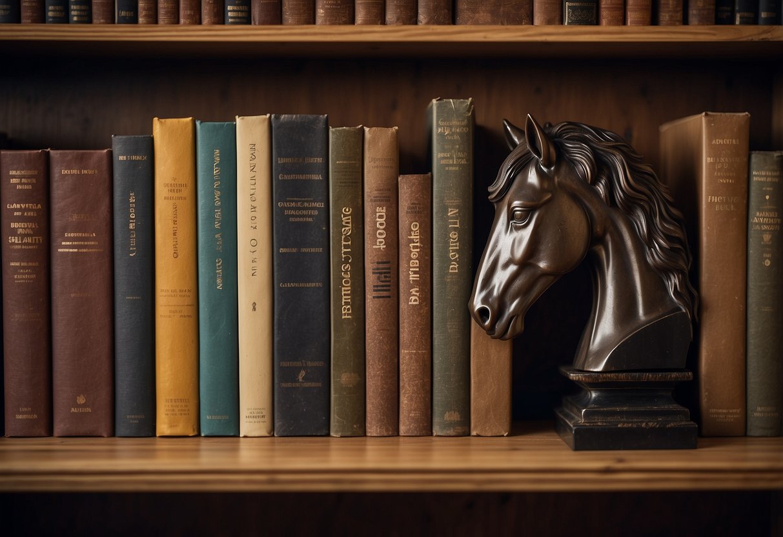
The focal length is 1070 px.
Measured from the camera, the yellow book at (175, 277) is 81.7 centimetres away.
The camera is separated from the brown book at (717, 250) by 81.5 centimetres.
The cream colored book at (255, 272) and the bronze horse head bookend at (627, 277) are 28.2 centimetres apart.
